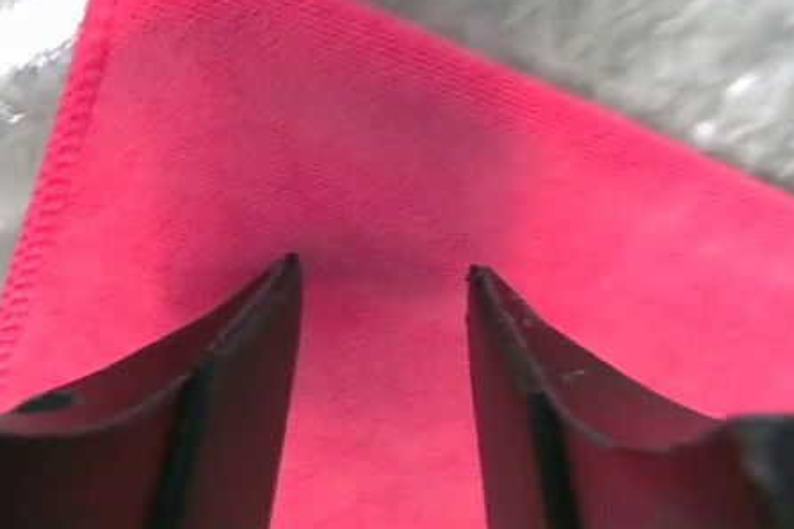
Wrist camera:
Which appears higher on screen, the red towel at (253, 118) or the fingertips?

the red towel at (253, 118)

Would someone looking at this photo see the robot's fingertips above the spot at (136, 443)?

yes

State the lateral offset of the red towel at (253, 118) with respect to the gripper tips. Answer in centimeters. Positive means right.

-2.7

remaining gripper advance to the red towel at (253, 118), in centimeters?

2.2

